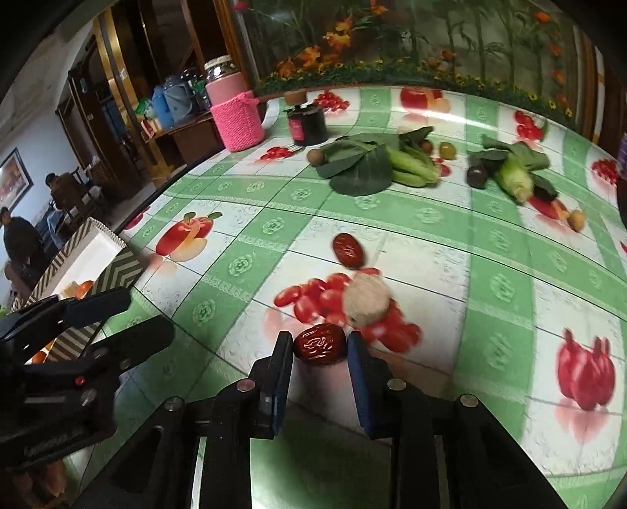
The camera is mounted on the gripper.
Of the spot at pixel 162,348 and the spot at pixel 127,182, is the latter farther from the camera?
Answer:
Yes
How much larger is the depth of the spot at pixel 151,129 than that of the spot at pixel 316,419?
Answer:
45.8 inches
What's the depth to the spot at pixel 383,242?
Answer:
7.0 inches
How far away does the spot at pixel 132,164 sit from the point where this was shot?
Answer:
105.6 inches
What depth would a depth sensor at the camera report for the spot at pixel 400,392?
Answer:
2.8 inches
Estimate how far the spot at pixel 162,348 lies from the spot at pixel 383,242 in the physical scene.
Answer:
6.5 inches
